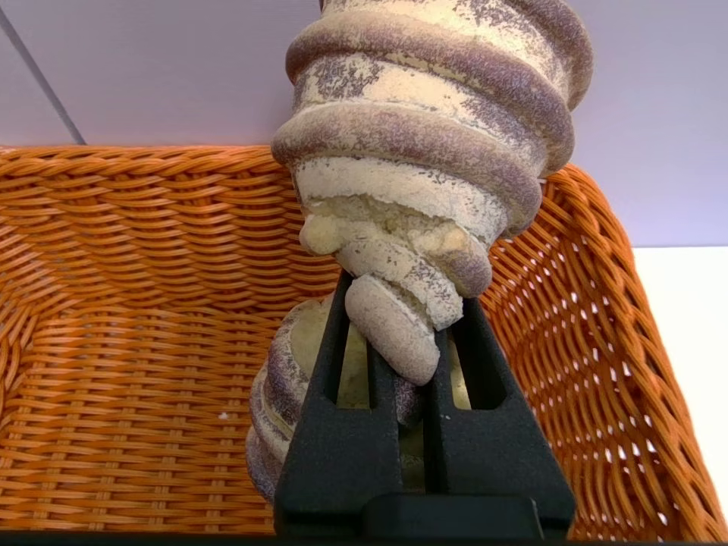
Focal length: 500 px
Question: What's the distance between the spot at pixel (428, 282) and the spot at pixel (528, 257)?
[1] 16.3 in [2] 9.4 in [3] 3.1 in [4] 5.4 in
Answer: 4

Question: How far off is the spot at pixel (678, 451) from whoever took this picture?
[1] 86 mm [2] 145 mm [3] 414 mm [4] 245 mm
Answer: 2

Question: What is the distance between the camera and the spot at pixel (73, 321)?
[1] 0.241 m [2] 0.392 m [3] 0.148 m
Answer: 1

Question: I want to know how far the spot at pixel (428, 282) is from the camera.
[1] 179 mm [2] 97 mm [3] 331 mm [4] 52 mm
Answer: 2

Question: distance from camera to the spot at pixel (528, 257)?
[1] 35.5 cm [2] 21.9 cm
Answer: 2

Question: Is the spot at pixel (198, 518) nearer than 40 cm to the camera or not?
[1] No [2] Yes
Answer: 2

